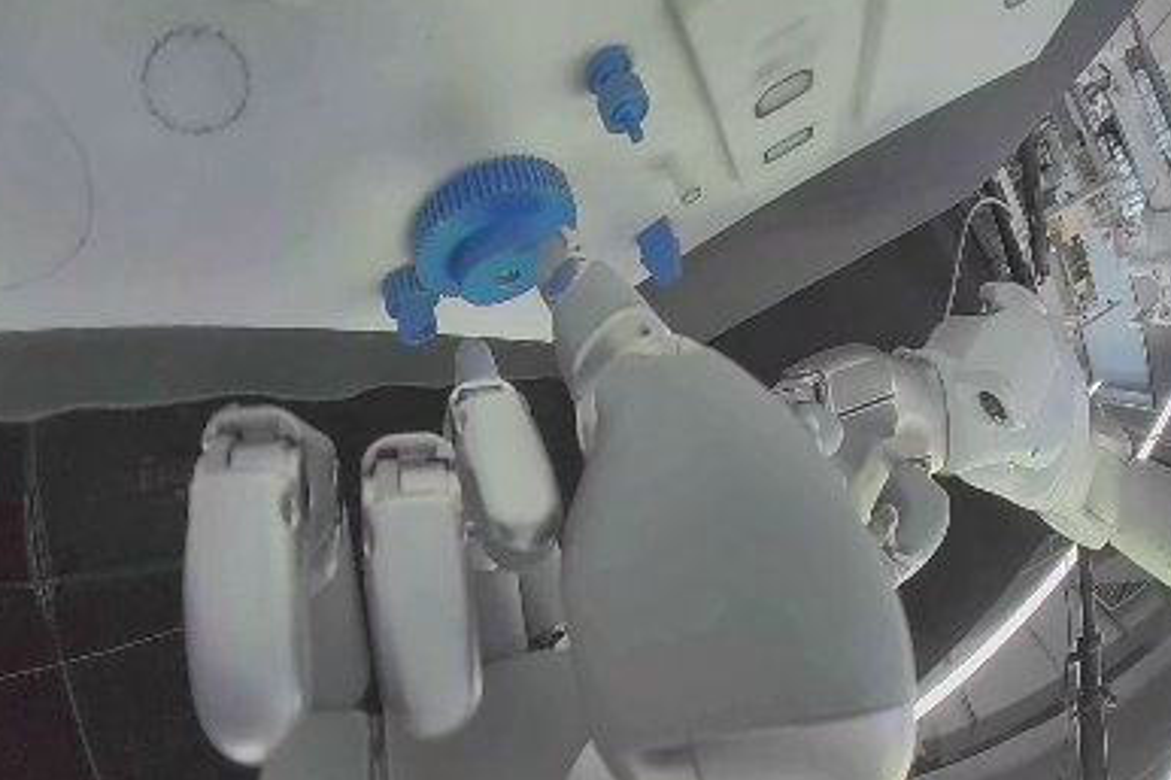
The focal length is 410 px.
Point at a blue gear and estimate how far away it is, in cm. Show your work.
Position in the image: (480, 235)
Edge pixels: (413, 263), (571, 200)
Span in pixels = sqrt((571 - 413)^2 + (263 - 200)^2) = 170 px
True span ≈ 5.7 cm
Distance = focal length * true span / span in pixels = 410 * 5.7 / 170 = 13.7 cm
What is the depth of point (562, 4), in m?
0.079
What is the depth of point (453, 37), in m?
0.076
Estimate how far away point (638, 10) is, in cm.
8.8
